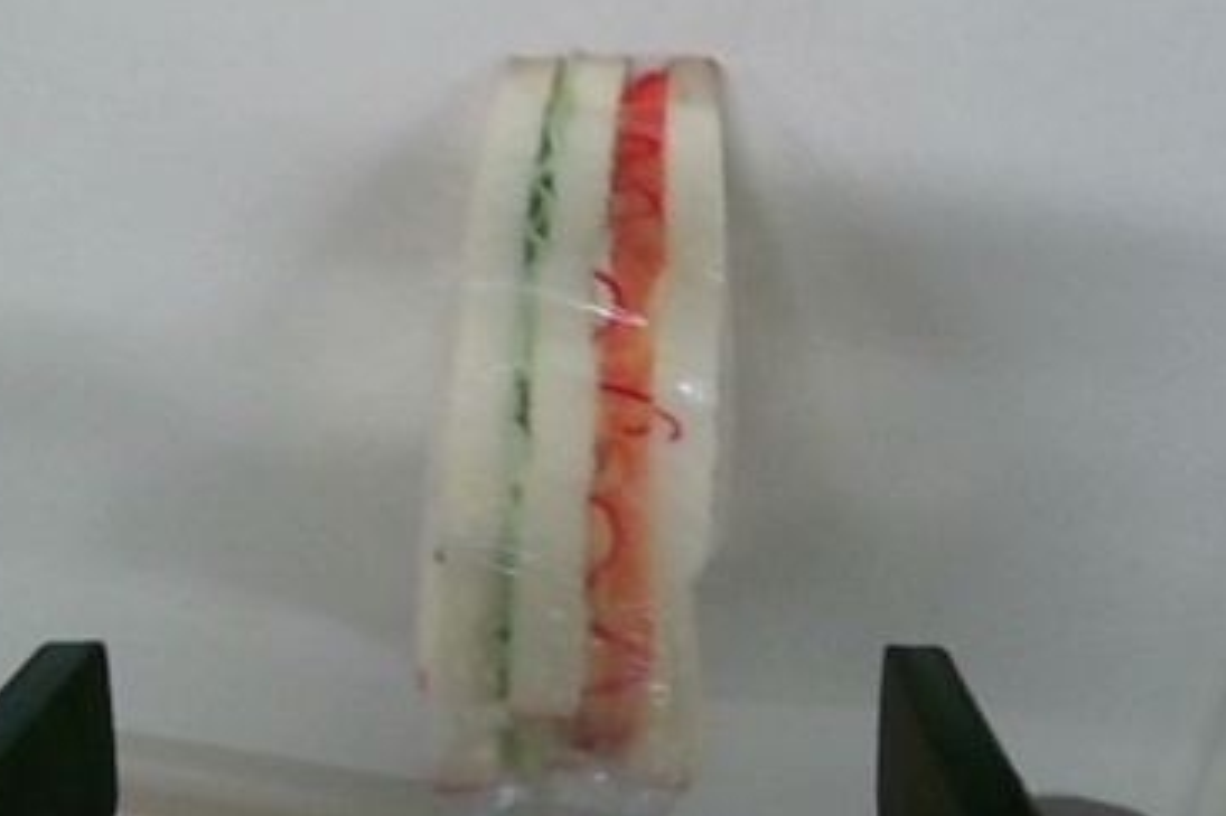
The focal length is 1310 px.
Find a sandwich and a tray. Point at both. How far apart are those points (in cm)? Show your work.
Sandwich: at (579, 418), depth ~ 23.8 cm
Tray: at (25, 95), depth ~ 29.0 cm
Gap across the image ~ 14.1 cm
Depth gap = 29.0 - 23.8 = 5.2 cm
Straight-line distance = sqrt(gap across the image**2 + depth gap**2) = sqrt(14.1**2 + 5.2**2) = 15.0 cm
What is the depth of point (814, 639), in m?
0.32
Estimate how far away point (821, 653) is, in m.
0.32
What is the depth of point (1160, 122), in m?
0.29
